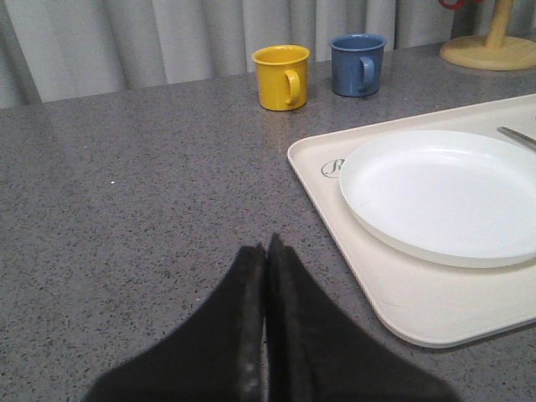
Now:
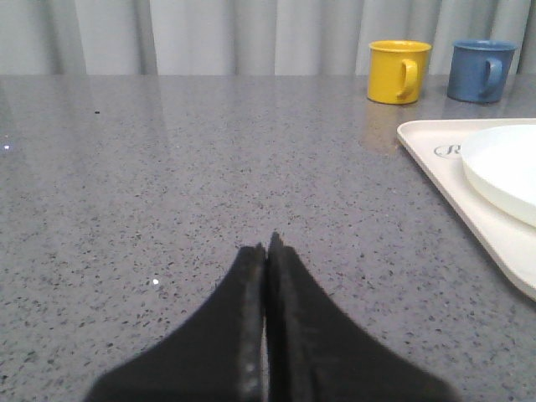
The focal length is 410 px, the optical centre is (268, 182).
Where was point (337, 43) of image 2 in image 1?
[225, 45]
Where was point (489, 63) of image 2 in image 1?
[362, 62]
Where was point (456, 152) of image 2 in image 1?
[340, 168]
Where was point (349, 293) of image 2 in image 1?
hidden
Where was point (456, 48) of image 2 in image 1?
[333, 49]
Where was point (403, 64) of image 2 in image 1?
[286, 76]
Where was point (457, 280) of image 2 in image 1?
hidden
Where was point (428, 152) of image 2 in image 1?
[315, 173]
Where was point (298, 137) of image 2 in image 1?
[198, 172]
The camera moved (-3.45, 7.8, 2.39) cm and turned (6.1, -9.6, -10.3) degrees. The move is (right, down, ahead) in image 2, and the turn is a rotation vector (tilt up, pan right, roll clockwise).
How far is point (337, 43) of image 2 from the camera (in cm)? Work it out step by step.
Same point in image 1: (225, 45)
Lens distortion: small
With the camera's turn undone = (225, 45) rotated by (-6.1, 9.6, 10.3) degrees = (314, 93)
Shift in y = 93 − 43 = 50 px
Pixels from centre = 93 − 182 = -89 px
Depth = (focal length × move down − pixels from centre × move ahead) ÷ shift = (410 × 7.8 − (-89) × 2.39) ÷ 50 = (3198 − (-212.71)) ÷ 50 = 3410.71 ÷ 50 = 68.2 cm
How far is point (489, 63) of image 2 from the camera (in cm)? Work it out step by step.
Same point in image 1: (362, 62)
Lens distortion: small
With the camera's turn undone = (362, 62) rotated by (-6.1, 9.6, 10.3) degrees = (452, 128)
Shift in y = 128 − 63 = 65 px
Pixels from centre = 128 − 182 = -54 px
Depth = (focal length × move down − pixels from centre × move ahead) ÷ shift = (410 × 7.8 − (-54) × 2.39) ÷ 65 = (3198 − (-129.06)) ÷ 65 = 3327.06 ÷ 65 = 51.2 cm
